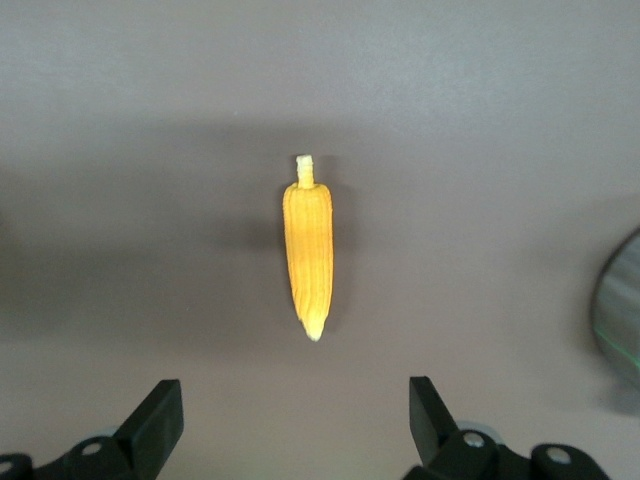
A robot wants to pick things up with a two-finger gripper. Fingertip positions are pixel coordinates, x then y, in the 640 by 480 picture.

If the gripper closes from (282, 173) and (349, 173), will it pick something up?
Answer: No

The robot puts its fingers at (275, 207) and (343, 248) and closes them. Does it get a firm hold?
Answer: Yes

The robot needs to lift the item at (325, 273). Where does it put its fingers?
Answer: [[279, 251], [343, 250]]

